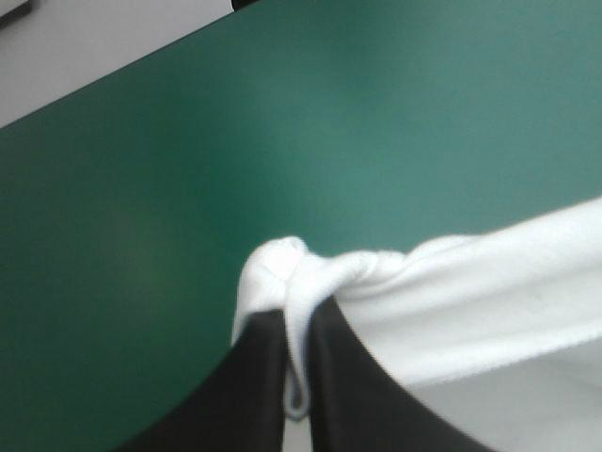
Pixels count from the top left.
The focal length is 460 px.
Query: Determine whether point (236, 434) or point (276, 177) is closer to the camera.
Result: point (236, 434)
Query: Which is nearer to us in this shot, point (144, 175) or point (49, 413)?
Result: point (49, 413)
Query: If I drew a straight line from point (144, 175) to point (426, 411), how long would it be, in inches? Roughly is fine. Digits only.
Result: 16
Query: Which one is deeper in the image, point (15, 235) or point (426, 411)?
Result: point (15, 235)
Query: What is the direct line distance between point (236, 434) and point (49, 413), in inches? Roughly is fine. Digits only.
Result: 15
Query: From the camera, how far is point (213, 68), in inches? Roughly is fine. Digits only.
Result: 18
